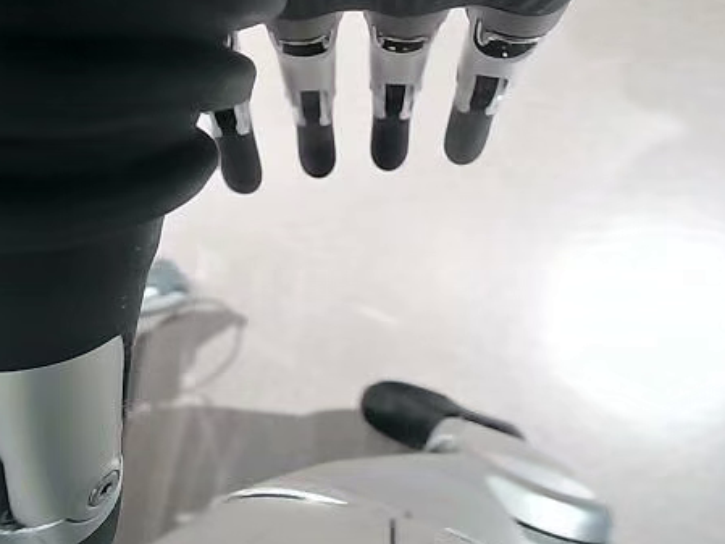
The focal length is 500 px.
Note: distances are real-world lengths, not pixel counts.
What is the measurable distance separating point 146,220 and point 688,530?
66.5 cm

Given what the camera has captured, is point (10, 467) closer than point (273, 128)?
Yes

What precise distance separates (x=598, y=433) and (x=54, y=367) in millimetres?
598

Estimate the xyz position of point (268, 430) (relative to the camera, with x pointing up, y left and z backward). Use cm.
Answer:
(-19.7, 11.6, -62.7)

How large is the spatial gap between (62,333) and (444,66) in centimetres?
61.9

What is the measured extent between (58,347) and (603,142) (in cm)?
61.9

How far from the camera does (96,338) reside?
6.7 centimetres

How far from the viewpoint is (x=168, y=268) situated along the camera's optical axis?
2.115 ft

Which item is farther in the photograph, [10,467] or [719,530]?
[719,530]

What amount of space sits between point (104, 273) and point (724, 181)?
658mm

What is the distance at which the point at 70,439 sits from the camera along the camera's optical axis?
7.3cm

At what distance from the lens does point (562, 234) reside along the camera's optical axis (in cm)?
57.6

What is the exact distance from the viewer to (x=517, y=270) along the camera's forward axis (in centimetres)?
58.3

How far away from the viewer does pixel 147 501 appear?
64.8 centimetres

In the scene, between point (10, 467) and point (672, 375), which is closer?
point (10, 467)

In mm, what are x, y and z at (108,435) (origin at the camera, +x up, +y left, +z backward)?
(-26, 41, -81)

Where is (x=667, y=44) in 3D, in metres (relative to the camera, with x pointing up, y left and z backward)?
(0.260, -0.349, -0.565)

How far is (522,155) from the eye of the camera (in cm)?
58.7

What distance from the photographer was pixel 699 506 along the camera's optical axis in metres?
0.540

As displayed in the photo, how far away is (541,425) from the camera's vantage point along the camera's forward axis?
56.8cm

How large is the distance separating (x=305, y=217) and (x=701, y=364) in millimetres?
471
